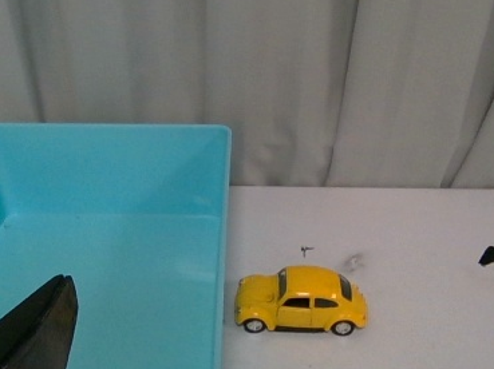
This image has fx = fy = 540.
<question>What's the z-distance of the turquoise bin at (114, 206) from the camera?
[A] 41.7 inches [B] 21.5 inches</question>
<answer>B</answer>
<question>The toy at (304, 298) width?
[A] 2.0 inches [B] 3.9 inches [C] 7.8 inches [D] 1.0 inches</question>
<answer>A</answer>
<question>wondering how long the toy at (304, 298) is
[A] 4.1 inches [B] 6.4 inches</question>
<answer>A</answer>
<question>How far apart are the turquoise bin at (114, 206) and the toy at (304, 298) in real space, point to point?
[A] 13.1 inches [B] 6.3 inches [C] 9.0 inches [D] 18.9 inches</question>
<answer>C</answer>
